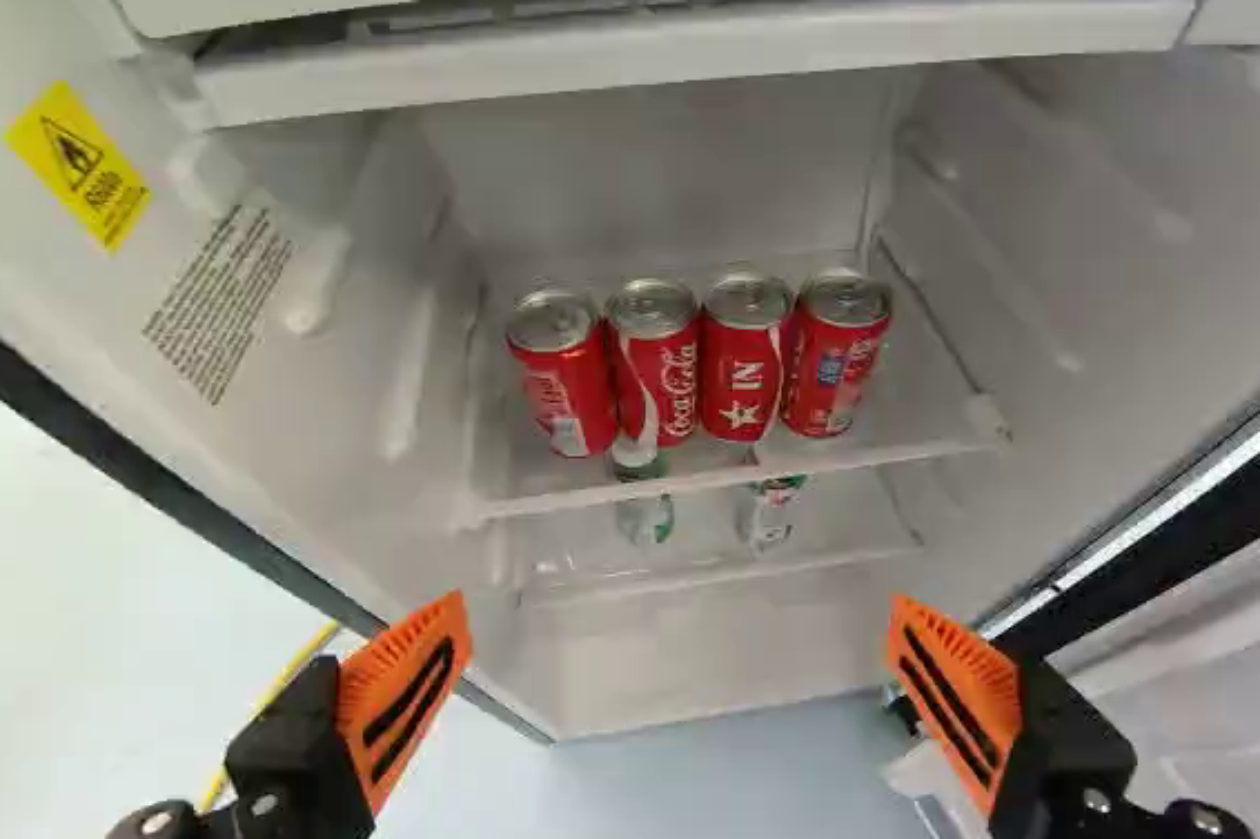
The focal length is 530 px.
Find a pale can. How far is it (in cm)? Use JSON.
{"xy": [653, 337], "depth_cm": 30.0}
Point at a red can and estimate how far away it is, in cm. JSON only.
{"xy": [555, 326], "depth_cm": 30.5}
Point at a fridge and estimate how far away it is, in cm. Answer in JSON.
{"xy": [263, 183], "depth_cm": 20.1}
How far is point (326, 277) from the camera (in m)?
0.236
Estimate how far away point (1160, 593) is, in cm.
29.3
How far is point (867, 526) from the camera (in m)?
0.545
